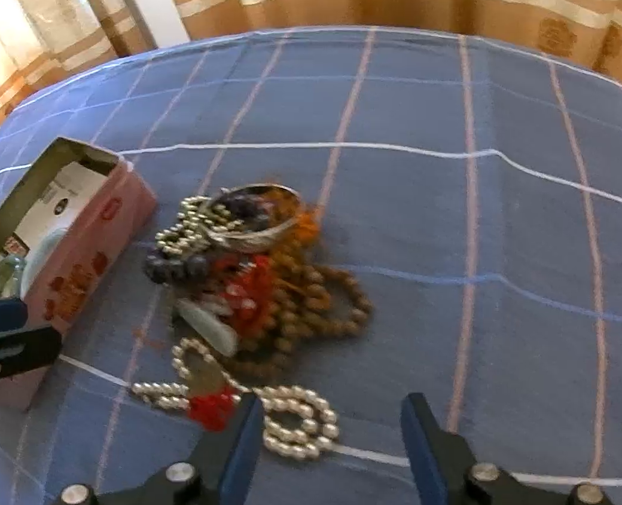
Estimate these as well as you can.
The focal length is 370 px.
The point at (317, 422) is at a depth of 155 mm.
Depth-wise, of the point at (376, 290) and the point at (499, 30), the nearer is the point at (376, 290).
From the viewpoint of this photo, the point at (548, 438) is 128 mm away.
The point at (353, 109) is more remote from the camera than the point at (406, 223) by 62 mm.
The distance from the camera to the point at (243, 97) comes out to 301 mm.
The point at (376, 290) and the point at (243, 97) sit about 218 mm from each other.
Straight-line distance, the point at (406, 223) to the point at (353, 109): 114 mm.
